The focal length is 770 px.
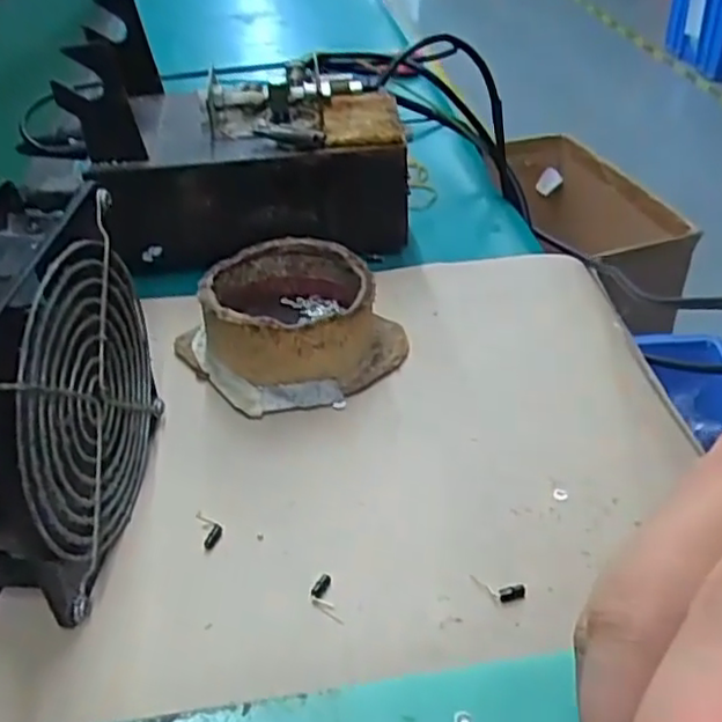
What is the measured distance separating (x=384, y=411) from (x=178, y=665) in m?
0.143

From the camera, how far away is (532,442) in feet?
1.110

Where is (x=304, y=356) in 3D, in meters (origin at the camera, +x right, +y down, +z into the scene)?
(-0.026, -0.002, 0.351)

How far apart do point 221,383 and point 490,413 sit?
0.423ft

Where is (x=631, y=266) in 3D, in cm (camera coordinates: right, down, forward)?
(42.1, -14.7, 119.2)

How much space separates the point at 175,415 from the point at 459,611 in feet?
0.534

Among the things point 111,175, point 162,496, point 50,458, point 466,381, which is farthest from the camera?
point 111,175

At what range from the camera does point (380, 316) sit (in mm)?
411

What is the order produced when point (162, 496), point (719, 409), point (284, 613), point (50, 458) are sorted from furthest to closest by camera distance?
point (719, 409) → point (162, 496) → point (284, 613) → point (50, 458)

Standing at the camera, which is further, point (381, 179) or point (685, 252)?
point (685, 252)

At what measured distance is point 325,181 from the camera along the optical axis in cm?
43.2

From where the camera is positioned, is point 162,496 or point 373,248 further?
point 373,248

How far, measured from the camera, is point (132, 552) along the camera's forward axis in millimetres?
300

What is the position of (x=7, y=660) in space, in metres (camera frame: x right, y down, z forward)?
(-0.124, 0.105, 0.268)

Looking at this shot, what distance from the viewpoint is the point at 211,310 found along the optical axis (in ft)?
1.174

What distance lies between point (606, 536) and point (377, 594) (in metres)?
0.092

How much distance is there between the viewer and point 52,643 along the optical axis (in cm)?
27.2

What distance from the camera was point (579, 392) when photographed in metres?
0.368

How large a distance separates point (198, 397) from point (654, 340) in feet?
2.924

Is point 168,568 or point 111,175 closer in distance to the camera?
point 168,568

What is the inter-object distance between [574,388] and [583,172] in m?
1.215

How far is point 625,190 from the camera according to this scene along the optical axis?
1.377 metres

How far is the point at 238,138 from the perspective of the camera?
0.433 metres
